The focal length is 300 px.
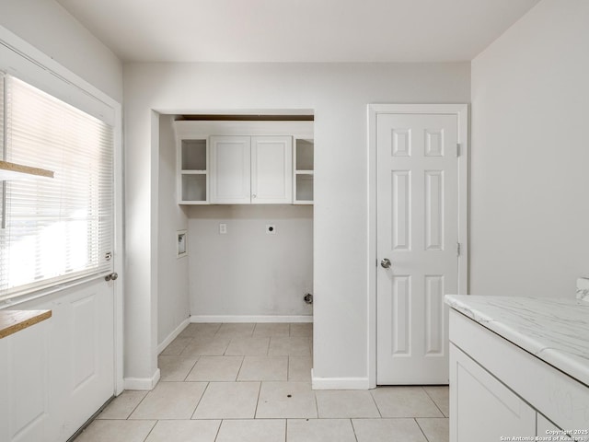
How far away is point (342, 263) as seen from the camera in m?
2.29

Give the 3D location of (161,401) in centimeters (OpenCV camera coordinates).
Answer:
(-94, 128, 210)

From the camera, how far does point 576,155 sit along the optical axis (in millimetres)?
1415

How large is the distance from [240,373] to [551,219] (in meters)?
2.39

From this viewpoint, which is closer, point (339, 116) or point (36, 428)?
point (36, 428)

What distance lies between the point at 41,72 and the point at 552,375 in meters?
2.37

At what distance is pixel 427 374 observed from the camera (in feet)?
7.52

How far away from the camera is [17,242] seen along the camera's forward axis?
1388mm

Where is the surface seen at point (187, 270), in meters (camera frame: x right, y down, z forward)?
(-1.30, 0.60, 3.60)

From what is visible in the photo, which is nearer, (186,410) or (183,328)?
(186,410)

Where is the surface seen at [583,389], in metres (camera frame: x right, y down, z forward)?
(0.66, 0.39, 0.68)

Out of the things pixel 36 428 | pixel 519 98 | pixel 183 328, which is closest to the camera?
pixel 36 428

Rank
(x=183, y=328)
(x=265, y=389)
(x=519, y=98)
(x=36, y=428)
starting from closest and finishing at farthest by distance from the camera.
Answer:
(x=36, y=428), (x=519, y=98), (x=265, y=389), (x=183, y=328)

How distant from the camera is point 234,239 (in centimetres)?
364

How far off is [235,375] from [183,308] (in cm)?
132

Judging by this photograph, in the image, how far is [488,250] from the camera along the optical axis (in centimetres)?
209

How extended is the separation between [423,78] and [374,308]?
5.87ft

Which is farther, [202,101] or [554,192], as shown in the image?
[202,101]

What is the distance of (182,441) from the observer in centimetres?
172

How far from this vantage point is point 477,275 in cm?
222

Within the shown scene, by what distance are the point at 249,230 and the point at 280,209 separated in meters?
0.45

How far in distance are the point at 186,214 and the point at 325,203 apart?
78.6 inches

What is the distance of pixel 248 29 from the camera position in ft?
6.08
